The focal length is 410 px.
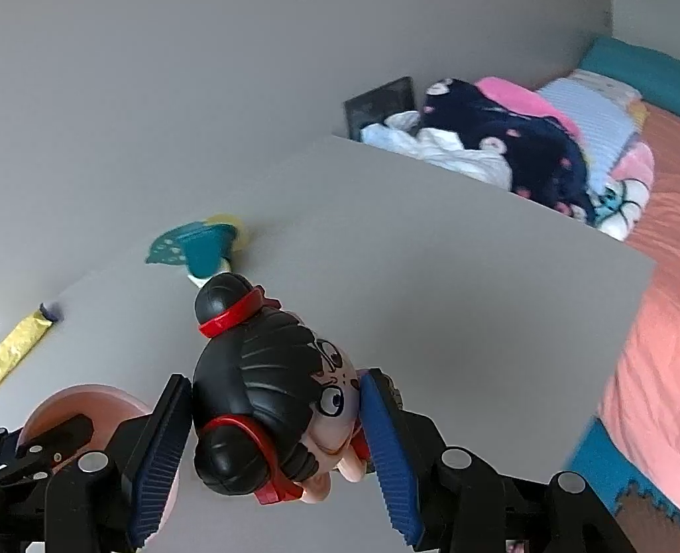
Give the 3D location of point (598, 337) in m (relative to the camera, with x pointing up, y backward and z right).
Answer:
(-0.046, -0.270, 0.204)

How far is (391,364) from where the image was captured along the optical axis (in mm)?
285

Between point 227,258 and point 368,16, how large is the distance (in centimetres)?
45.4

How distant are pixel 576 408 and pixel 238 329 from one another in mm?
238

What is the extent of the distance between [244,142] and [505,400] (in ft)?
1.424

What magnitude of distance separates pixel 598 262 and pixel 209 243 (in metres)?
0.357

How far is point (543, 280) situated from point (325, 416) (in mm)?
282

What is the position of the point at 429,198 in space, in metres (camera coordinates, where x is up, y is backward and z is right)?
(0.082, -0.426, 0.098)

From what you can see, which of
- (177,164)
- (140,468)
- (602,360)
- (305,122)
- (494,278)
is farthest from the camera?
(305,122)

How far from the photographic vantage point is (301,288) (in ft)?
1.166

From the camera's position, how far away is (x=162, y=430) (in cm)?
8.6

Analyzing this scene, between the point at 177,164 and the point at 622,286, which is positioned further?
the point at 177,164

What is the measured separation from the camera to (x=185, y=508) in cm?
21.7

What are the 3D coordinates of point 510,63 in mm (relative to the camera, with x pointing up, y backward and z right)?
(546, -897, 467)

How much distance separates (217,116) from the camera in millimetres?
465

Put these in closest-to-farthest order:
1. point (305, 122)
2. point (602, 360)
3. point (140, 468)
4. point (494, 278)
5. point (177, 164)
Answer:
point (140, 468), point (602, 360), point (494, 278), point (177, 164), point (305, 122)

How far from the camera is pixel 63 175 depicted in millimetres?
362

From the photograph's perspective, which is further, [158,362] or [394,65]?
[394,65]

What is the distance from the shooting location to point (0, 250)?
339 millimetres

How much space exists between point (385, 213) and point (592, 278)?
8.53 inches

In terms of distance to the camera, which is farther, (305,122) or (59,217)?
(305,122)

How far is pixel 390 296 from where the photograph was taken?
335 mm

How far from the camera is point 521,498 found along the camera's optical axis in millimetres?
74
